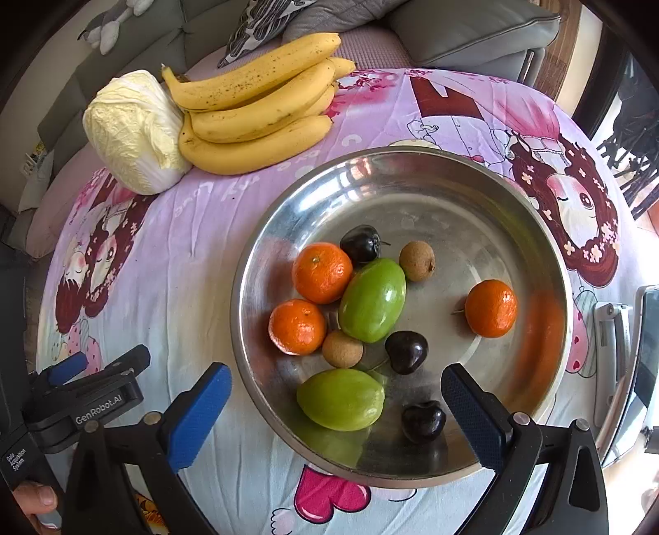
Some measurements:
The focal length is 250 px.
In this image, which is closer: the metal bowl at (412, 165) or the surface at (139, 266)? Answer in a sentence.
The nearer one is the metal bowl at (412, 165).
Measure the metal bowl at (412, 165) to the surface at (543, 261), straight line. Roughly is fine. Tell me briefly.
Looks like 13 cm.
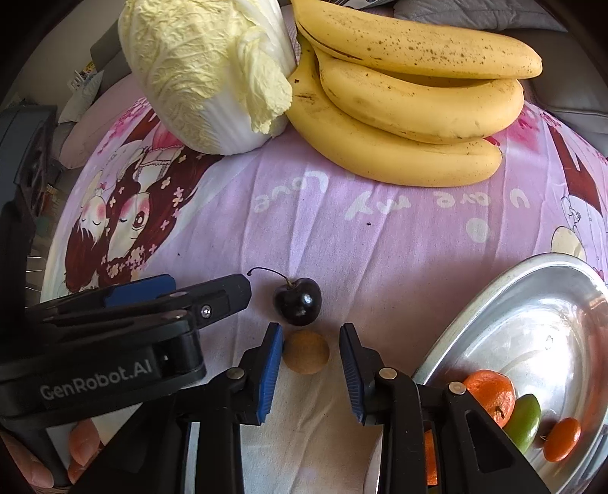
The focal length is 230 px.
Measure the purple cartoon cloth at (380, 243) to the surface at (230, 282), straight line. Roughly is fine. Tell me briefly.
Looks like 9 cm.
